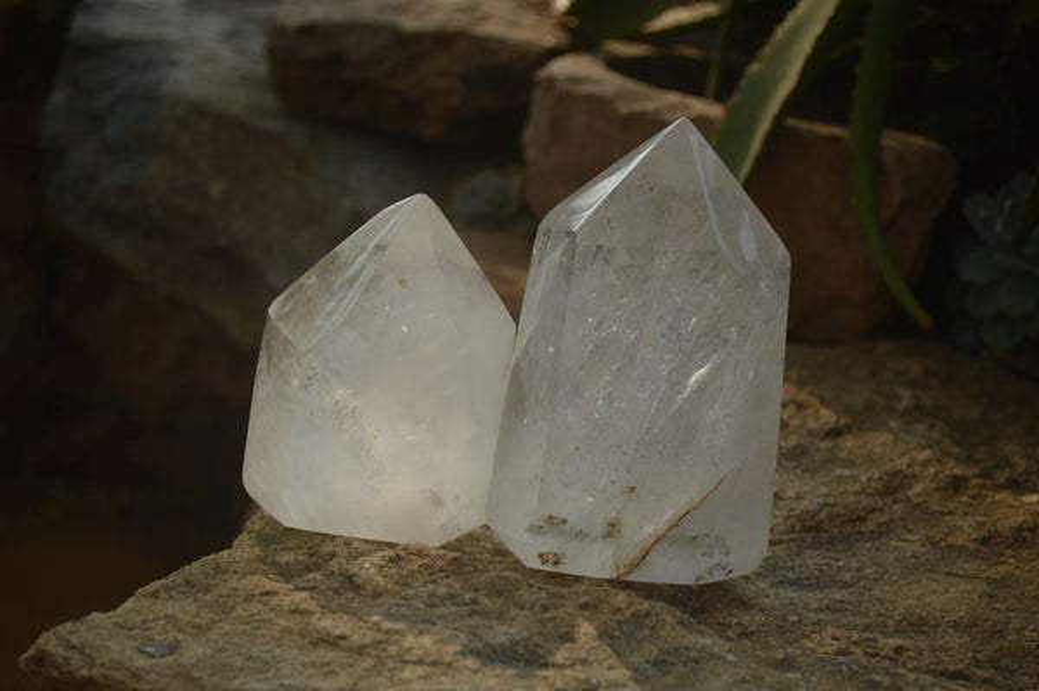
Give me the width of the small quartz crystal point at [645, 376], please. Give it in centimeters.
5.9

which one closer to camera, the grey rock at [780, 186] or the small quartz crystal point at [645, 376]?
small quartz crystal point

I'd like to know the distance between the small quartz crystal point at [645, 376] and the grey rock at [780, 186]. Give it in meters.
0.203

